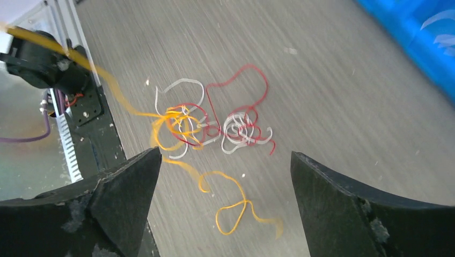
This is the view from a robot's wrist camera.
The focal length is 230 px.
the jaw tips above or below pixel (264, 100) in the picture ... below
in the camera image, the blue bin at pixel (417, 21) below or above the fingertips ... above
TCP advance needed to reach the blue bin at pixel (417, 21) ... 27.3 centimeters
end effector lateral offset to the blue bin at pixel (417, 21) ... 29.3 centimeters right
